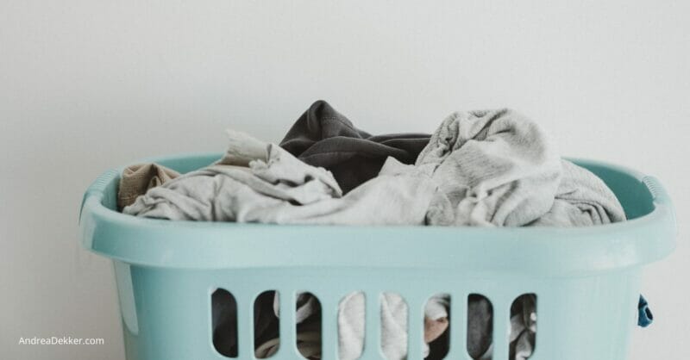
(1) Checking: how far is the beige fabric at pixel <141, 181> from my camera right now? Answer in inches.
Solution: Roughly 55.8 in.
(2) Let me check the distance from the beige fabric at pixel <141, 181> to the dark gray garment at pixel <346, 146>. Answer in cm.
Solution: Best guess: 22.6 cm.
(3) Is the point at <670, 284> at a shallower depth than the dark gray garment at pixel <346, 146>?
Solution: no
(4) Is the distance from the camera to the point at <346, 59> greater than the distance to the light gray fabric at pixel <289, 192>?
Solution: yes
